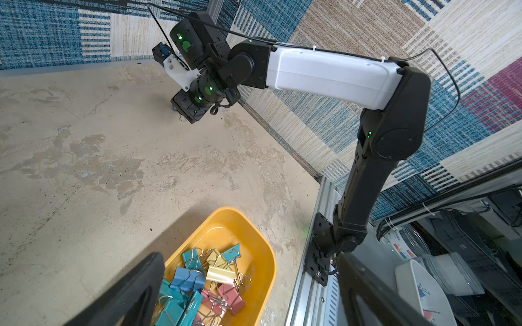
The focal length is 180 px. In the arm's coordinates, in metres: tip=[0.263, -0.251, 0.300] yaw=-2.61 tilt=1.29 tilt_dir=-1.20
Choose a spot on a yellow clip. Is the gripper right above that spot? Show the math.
Yellow clip: at (220, 275)
Where the gripper would land: (158, 319)
Error right in the picture ≈ 0.072 m
Error up in the picture ≈ 0.053 m
Picture right, in the arm's axes = (cos(yaw), sin(yaw)) = (cos(-2.61), sin(-2.61)) = (-0.862, -0.507)
Picture up, in the arm's axes = (-sin(yaw), cos(yaw)) = (0.507, -0.862)
Move = error right · picture right + error up · picture up = 0.072 · (-0.862, -0.507) + 0.053 · (0.507, -0.862) = (-0.035, -0.082) m
Target = tip + move = (0.263, -0.251) + (-0.035, -0.082) = (0.228, -0.333) m
Length of the move = √((-0.035)² + (-0.082)²) = 0.089 m
Lined up (within 0.02 m)? 0.089 ≥ 0.02, so no
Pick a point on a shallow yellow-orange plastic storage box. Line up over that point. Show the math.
Shallow yellow-orange plastic storage box: at (227, 229)
Where the gripper would land: (158, 319)
Error right in the picture ≈ 0.093 m
Error up in the picture ≈ 0.150 m
Picture right, in the arm's axes = (cos(yaw), sin(yaw)) = (cos(-2.61), sin(-2.61)) = (-0.862, -0.507)
Picture up, in the arm's axes = (-sin(yaw), cos(yaw)) = (0.507, -0.862)
Move = error right · picture right + error up · picture up = 0.093 · (-0.862, -0.507) + 0.150 · (0.507, -0.862) = (-0.004, -0.176) m
Target = tip + move = (0.263, -0.251) + (-0.004, -0.176) = (0.259, -0.427) m
Length of the move = √((-0.004)² + (-0.176)²) = 0.176 m
Lined up to begin with (within 0.02 m)? 0.176 ≥ 0.02, so no
